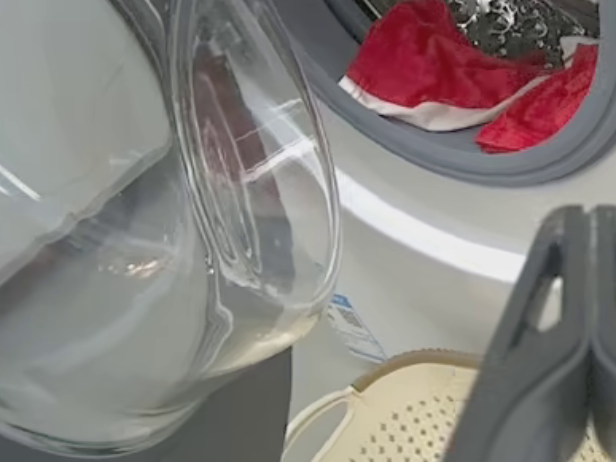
Which one is less deep in the scene, the spot at column 239, row 101 or the spot at column 363, row 389? Answer: The spot at column 239, row 101.
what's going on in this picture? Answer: a gripper's view of a front-loading washer or dryer with its clear round door open, red and white fabric inside, and a cream perforated basket below.
What's the as-the-crow-flies distance from the spot at column 363, row 389 to the point near column 438, row 64? Answer: 25.3 cm.
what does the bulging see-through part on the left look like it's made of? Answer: clear glass or plastic
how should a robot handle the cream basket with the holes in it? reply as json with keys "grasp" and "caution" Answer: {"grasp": "close the gripper on the loop handle or the rim", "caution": "lift slowly and keep it level so anything inside doesn't spill"}
What is the depth value of the point near column 438, row 64? Answer: 54.7 cm.
Could you tell me how far apart the spot at column 152, row 273 and the spot at column 374, row 359 really are? Answer: 48.7 cm.
